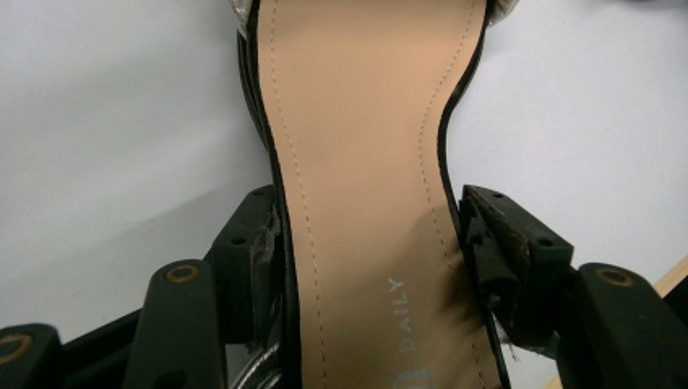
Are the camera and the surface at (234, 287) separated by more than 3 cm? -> yes
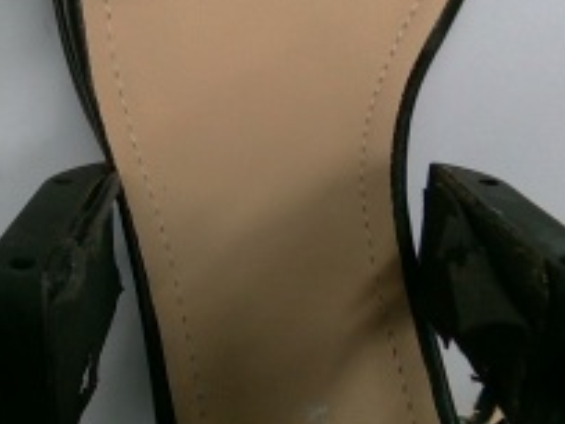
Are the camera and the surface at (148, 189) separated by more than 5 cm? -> yes
